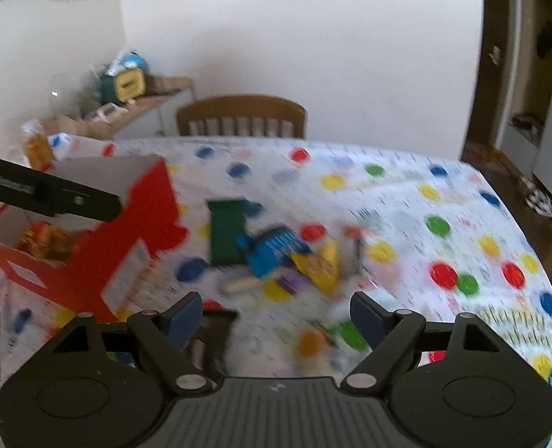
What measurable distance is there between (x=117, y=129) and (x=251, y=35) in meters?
0.664

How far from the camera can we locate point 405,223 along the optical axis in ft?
1.313

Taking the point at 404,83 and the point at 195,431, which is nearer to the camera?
the point at 195,431

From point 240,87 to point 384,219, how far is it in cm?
100.7

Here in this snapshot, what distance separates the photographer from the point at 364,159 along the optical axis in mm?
556

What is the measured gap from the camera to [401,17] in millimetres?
835

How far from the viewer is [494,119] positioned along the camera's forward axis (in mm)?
2159

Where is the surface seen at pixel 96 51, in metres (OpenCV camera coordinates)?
(-0.764, -0.739, 0.902)

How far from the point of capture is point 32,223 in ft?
1.236

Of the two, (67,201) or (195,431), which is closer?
(195,431)

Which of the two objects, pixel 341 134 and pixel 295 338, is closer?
pixel 295 338

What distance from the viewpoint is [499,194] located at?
68.52 inches

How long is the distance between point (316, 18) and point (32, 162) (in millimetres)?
1060

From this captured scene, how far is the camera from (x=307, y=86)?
111.1 centimetres

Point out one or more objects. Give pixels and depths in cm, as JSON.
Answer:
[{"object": "orange bag", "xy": [38, 149], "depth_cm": 44.6}, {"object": "green packet", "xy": [227, 233], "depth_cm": 35.3}]

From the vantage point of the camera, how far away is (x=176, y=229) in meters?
0.409

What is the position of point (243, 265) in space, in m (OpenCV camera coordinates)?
(-0.039, 0.050, 0.349)

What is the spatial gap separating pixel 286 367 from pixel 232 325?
0.214 ft
